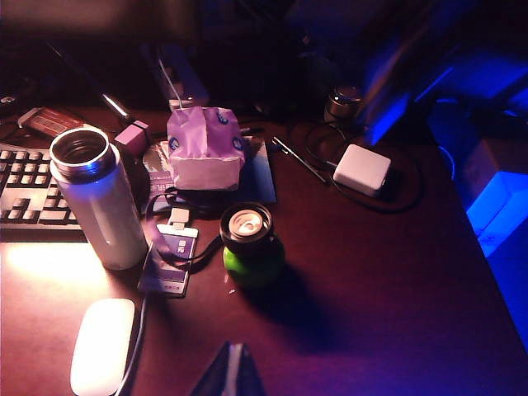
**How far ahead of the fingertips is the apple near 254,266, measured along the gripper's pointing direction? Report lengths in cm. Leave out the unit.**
29.5

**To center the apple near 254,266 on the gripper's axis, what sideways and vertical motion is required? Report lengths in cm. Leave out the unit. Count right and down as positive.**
[-1.4, 21.5]

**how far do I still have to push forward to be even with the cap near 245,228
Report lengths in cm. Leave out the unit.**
30.0

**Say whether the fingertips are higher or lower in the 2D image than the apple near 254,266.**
lower

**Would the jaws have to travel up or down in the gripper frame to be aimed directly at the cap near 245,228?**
down

